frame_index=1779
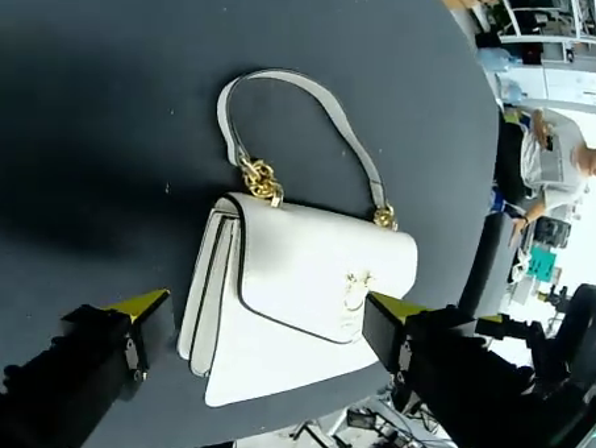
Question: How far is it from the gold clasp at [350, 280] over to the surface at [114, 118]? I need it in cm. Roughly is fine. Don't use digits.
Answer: Nineteen centimetres.

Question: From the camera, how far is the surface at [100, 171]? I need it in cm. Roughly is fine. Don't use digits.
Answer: Thirteen centimetres.

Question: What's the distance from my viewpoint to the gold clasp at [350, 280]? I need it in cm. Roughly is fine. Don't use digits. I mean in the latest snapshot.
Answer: Twenty centimetres.

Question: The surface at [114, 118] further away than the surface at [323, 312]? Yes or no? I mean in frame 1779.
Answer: No.

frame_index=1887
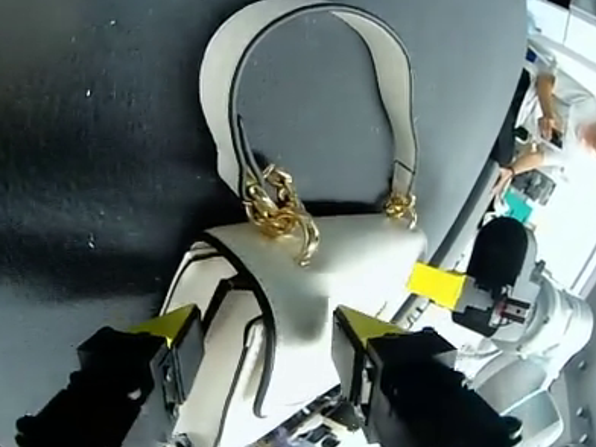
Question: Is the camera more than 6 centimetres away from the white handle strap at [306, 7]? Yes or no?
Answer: Yes.

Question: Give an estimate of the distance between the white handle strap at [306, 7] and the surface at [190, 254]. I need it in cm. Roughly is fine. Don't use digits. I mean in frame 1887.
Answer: Ten centimetres.

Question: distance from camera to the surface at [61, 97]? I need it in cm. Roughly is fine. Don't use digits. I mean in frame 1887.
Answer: Six centimetres.

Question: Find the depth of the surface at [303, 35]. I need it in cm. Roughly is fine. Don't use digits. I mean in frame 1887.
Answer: Ten centimetres.

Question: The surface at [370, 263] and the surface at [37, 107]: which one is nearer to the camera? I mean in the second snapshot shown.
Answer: The surface at [37, 107].

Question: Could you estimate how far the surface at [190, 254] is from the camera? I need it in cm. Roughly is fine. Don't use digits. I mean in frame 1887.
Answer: Twelve centimetres.

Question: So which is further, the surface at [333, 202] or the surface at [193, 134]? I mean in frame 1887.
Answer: The surface at [333, 202].

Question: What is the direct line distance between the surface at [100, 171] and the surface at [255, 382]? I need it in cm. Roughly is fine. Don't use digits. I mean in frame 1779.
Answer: Seventeen centimetres.

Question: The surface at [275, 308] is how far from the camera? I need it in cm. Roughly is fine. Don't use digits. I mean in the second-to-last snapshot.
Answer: Sixteen centimetres.

